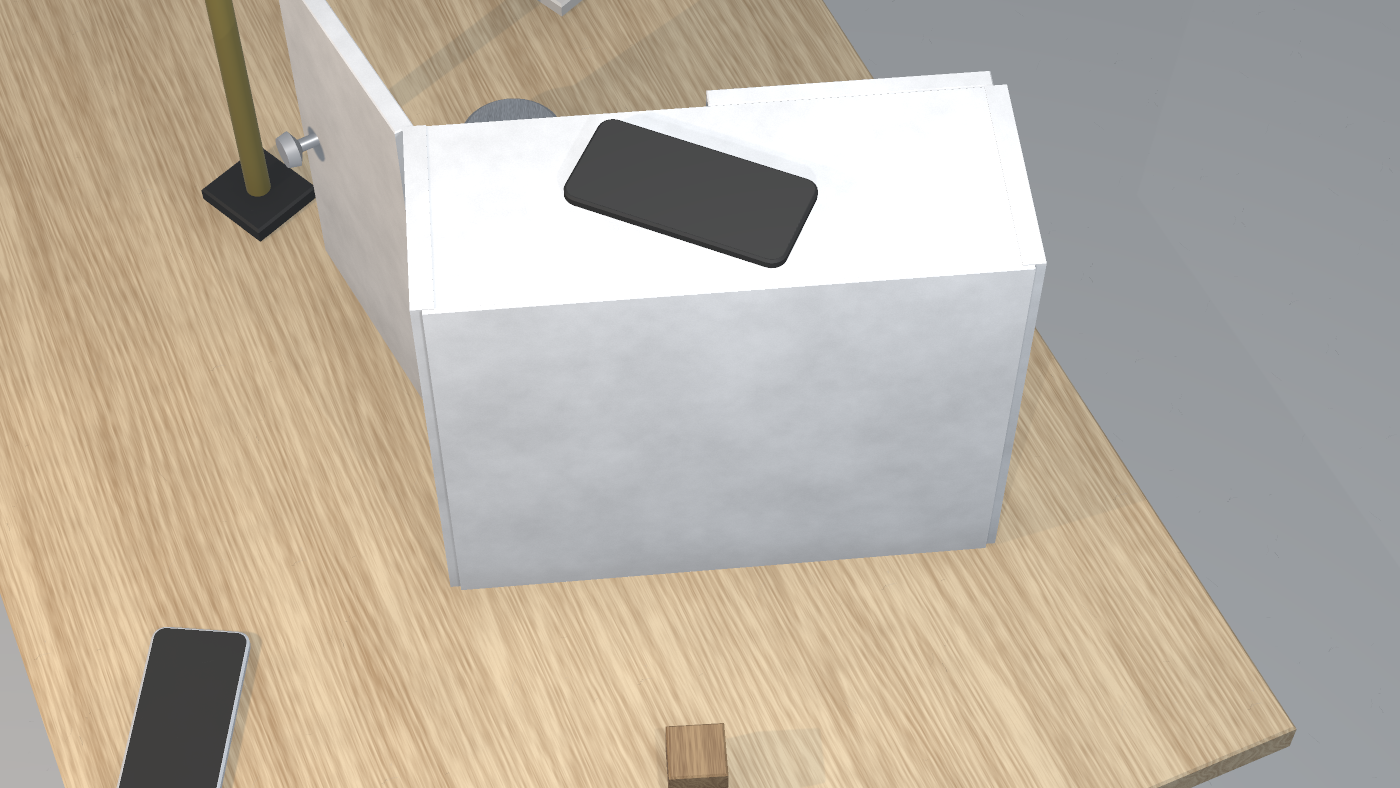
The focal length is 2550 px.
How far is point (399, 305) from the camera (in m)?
1.886
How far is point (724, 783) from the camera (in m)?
1.741
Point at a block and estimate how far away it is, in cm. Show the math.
Location: (696, 756)
Endpoints: (666, 758), (726, 755)
Size in the image = sqrt((726 - 666)**2 + (758 - 755)**2) = 60 px
Real size ~ 4.1 cm
Distance = focal length * real size / size in the image = 2550 * 4.1 / 60 = 174.2 cm
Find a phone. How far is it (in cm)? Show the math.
Location: (691, 193)
Endpoints: (580, 157), (802, 228)
Size in the image = sqrt((802 - 580)**2 + (228 - 157)**2) = 233 px
Real size ~ 15.4 cm
Distance = focal length * real size / size in the image = 2550 * 15.4 / 233 = 168.5 cm
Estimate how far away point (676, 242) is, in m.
1.623
